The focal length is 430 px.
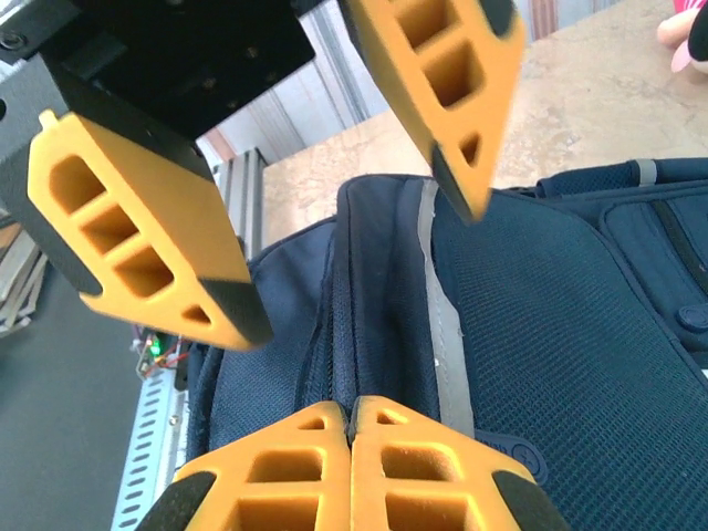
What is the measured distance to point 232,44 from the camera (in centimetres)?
10.7

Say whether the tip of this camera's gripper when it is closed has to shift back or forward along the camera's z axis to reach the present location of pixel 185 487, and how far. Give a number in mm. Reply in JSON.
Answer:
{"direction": "back", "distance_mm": 35}

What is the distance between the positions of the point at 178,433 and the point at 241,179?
0.396 m

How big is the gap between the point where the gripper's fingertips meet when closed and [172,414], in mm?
388

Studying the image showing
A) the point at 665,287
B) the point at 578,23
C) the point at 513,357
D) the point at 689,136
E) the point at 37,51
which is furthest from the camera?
the point at 578,23

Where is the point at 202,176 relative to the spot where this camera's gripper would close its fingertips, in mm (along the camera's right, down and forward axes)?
(-47, -62, 36)

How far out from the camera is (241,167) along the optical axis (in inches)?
27.45

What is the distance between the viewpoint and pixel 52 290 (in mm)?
682

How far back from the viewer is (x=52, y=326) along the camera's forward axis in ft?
2.003

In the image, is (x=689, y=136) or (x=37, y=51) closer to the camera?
(x=37, y=51)

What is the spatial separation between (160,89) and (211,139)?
2.092ft

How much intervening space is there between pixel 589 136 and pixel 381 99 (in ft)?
1.107

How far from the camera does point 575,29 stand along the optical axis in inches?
22.37

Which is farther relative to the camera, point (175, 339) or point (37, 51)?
point (175, 339)

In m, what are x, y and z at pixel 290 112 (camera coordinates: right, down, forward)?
(-0.103, -0.239, 0.678)

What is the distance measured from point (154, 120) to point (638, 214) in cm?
27.3

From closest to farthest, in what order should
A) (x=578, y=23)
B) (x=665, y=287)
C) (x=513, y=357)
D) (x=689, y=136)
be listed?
(x=513, y=357) < (x=665, y=287) < (x=689, y=136) < (x=578, y=23)

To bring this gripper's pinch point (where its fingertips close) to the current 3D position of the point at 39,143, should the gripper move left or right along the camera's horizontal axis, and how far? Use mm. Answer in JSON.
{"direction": "left", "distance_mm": 65}

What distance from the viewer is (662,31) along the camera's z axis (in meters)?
0.446

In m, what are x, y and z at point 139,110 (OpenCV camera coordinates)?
(-0.055, -0.040, 0.110)

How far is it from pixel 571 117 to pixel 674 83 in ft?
0.322

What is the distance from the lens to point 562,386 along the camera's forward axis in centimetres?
16.1

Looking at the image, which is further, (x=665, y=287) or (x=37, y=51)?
(x=665, y=287)

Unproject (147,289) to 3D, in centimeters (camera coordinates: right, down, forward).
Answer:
(-4.9, 0.6, 10.1)

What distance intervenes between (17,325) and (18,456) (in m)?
0.245

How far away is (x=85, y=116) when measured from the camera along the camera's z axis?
0.287 ft

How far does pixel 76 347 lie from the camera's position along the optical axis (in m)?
0.554
